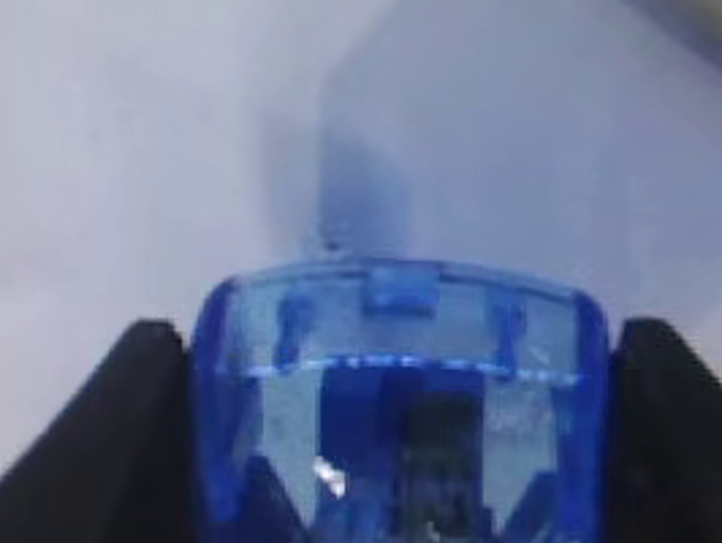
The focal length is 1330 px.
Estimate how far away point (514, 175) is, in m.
0.141
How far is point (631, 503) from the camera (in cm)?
10.1
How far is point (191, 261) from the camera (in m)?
0.146
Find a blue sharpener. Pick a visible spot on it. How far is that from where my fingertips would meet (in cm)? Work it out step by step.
Where the fingertips would meet: at (388, 357), depth ≈ 12.1 cm
Blue sharpener: at (397, 498), depth ≈ 10.7 cm
Forward = object depth - fingertip depth = 10.7 - 12.1 = -1.4 cm
Right of the fingertips ≈ 0.1 cm
Down from the fingertips ≈ 0.8 cm
Total distance = √(forward² + right² + down²) = √((-1.4)² + 0.1² + 0.8²) = 1.6 cm
